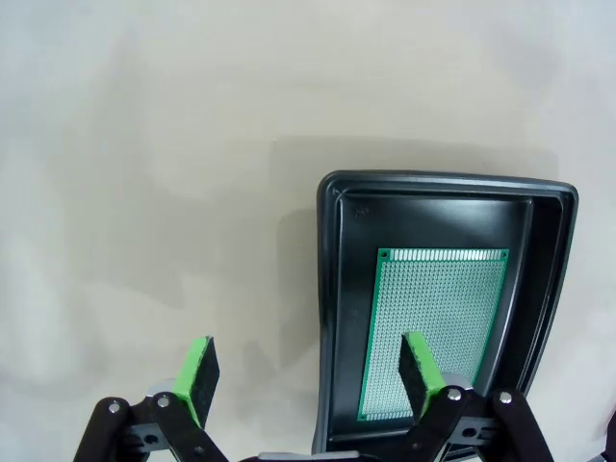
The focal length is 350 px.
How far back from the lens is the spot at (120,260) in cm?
17.3 cm

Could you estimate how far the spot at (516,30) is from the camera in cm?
14.5 cm

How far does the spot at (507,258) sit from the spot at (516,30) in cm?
13.4 cm

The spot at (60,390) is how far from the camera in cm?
20.0 cm

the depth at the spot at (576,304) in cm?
19.6 cm

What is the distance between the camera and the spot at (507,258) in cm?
18.1 cm

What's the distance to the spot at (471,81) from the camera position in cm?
15.4 cm

